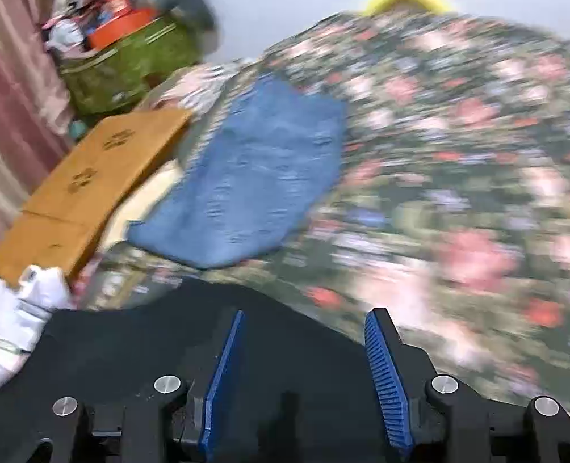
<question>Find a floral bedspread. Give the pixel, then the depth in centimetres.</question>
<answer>[483, 175], 28.5 cm</answer>
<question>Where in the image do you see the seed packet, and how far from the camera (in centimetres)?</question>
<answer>I can't answer that: there isn't a seed packet in the photo.</answer>
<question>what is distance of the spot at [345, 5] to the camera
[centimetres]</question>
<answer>117.9 cm, roughly.</answer>
